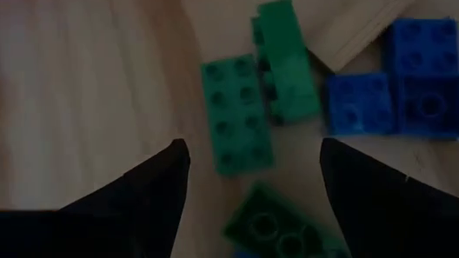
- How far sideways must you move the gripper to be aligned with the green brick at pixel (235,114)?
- left: 0.010 metres
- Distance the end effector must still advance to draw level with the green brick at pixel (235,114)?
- 0.042 metres
